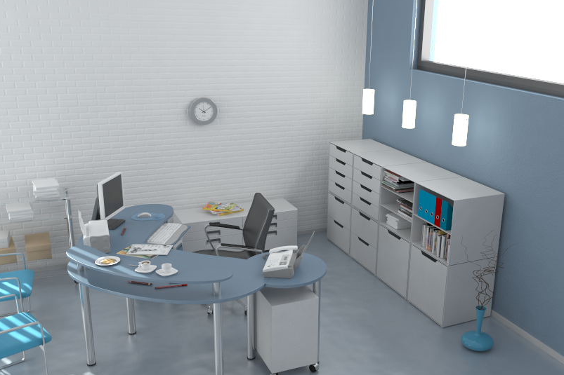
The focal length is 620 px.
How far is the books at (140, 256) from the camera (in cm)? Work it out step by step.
Edges: (118, 251), (155, 256)
Real span ≈ 27.7 cm
Span in the image = √((155 − 118)² + (256 − 251)²) = 37 px
Distance from the camera = focal length × real span / span in the image = 620 × 27.7 / 37 = 464.2 cm
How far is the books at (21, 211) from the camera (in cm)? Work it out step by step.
Edges: (7, 212), (32, 210)
Real span ≈ 23.2 cm
Span in the image = √((32 − 7)² + (212 − 210)²) = 25 px
Distance from the camera = focal length × real span / span in the image = 620 × 23.2 / 25 = 575.4 cm
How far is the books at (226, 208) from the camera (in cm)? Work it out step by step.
Edges: (204, 207), (242, 210)
Real span ≈ 39.4 cm
Span in the image = √((242 − 204)² + (210 − 207)²) = 38 px
Distance from the camera = focal length × real span / span in the image = 620 × 39.4 / 38 = 642.8 cm
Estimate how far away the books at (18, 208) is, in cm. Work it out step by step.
Edges: (6, 208), (31, 206)
Real span ≈ 22.7 cm
Span in the image = √((31 − 6)² + (208 − 206)²) = 25 px
Distance from the camera = focal length × real span / span in the image = 620 × 22.7 / 25 = 563.0 cm
